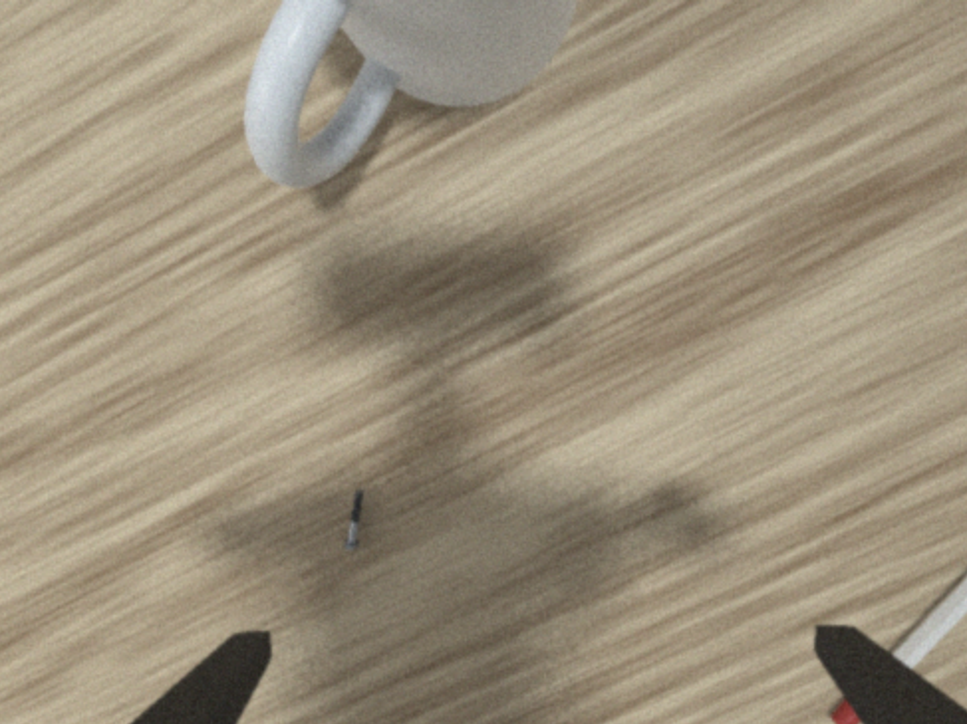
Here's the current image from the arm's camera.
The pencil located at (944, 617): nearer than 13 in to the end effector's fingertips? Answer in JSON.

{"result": true}

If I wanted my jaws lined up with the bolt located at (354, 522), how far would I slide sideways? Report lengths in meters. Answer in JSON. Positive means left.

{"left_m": 0.057}

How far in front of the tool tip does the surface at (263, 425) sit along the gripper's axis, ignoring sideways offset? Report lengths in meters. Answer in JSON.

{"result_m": 0.106}

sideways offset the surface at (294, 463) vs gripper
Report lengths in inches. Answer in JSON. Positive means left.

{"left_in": 3.0}

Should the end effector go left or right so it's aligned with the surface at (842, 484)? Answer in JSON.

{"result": "right"}

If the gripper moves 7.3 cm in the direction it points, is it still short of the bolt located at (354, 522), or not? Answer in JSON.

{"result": true}

